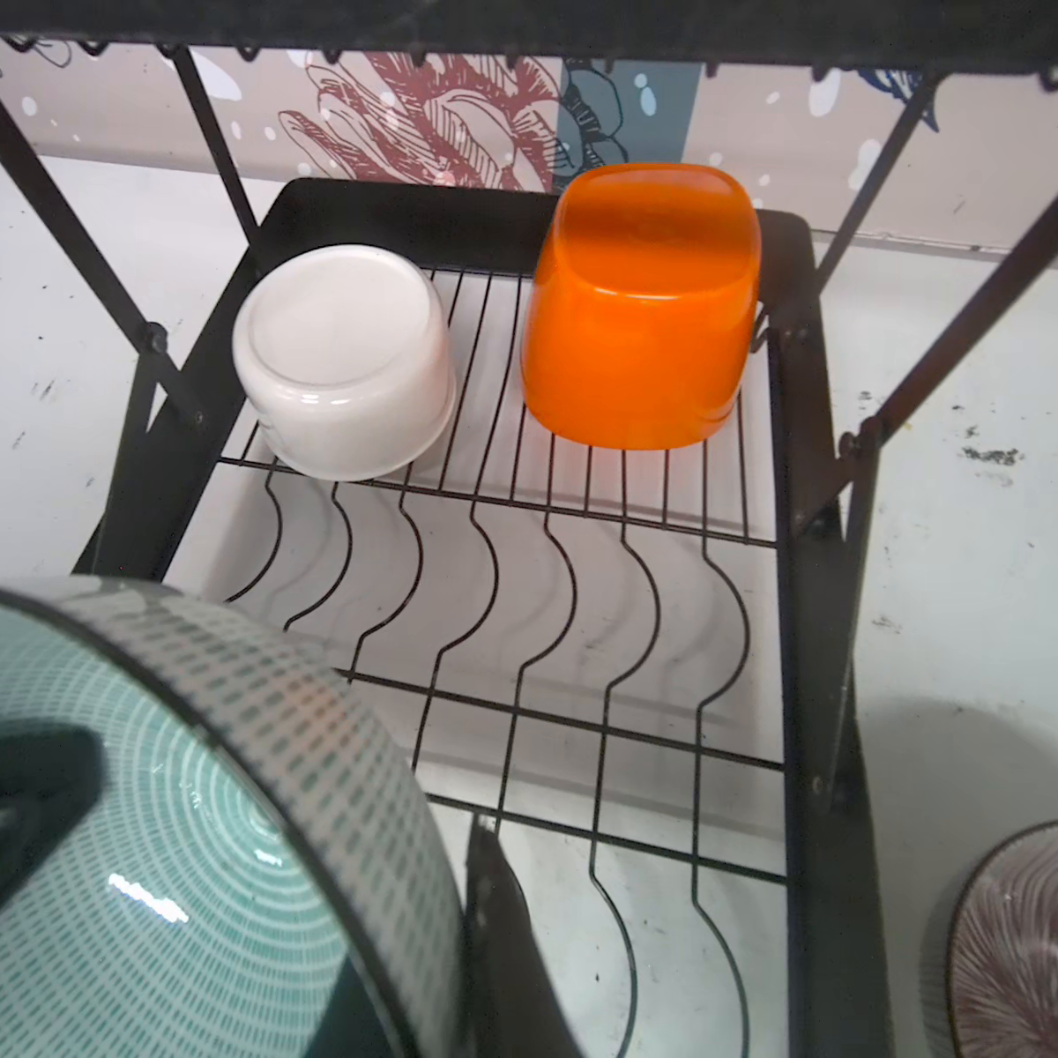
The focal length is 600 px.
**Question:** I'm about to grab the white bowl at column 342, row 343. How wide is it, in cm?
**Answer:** Close to 9.4 cm.

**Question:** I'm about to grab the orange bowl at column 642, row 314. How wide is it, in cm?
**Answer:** Close to 9.2 cm.

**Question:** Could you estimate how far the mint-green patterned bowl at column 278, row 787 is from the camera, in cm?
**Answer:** Around 5.9 cm.

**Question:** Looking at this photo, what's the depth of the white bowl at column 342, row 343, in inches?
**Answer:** I'd say 10.7 in.

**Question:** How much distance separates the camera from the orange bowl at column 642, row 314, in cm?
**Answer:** The depth is 23.8 cm.

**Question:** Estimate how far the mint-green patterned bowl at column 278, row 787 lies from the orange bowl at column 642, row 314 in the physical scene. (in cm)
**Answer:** Just about 22.7 cm.

